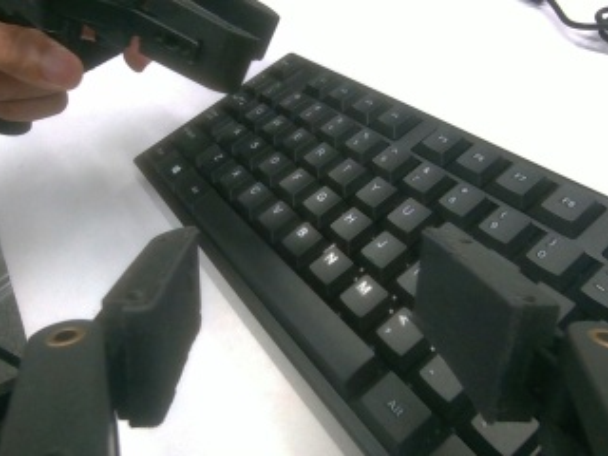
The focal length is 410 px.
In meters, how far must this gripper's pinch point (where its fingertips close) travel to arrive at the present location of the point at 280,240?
0.070

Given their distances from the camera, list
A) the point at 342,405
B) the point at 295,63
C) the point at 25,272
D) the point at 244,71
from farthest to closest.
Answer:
the point at 295,63 → the point at 25,272 → the point at 244,71 → the point at 342,405

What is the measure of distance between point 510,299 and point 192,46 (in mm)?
131

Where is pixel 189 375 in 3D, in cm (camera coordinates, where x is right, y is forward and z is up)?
(-4.8, 16.8, -6.1)

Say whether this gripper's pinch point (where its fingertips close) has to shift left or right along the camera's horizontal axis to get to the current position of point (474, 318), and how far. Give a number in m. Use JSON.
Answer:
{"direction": "right", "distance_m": 0.031}

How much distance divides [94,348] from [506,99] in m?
0.241

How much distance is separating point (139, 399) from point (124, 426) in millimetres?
112

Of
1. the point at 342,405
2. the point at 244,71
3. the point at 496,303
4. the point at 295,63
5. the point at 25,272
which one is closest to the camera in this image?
the point at 496,303

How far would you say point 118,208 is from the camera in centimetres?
24.3

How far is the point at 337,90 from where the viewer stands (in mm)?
233

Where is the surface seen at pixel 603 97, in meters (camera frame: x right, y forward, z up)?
(0.151, 0.220, 0.066)

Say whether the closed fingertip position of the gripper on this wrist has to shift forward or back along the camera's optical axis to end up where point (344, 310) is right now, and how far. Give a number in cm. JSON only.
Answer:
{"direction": "forward", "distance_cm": 4.1}

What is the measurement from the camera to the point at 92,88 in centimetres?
34.8

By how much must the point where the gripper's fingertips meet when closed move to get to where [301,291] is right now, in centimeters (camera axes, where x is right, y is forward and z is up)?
(-0.1, 4.9, -1.8)

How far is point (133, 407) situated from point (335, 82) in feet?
0.694

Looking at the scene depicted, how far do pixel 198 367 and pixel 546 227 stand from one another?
5.75 inches

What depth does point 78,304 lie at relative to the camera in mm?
203

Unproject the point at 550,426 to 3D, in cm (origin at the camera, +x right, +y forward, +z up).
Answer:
(3.8, 6.7, -3.1)

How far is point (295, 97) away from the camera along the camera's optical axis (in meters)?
0.239

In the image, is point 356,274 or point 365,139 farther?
point 365,139

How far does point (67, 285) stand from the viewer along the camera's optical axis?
0.213 meters

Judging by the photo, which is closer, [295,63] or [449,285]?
[449,285]

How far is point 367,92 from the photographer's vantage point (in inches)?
9.08

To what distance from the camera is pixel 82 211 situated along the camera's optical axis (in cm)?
24.8

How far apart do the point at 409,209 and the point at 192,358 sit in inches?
4.33

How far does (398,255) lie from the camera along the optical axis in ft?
0.526

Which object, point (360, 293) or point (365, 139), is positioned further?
point (365, 139)
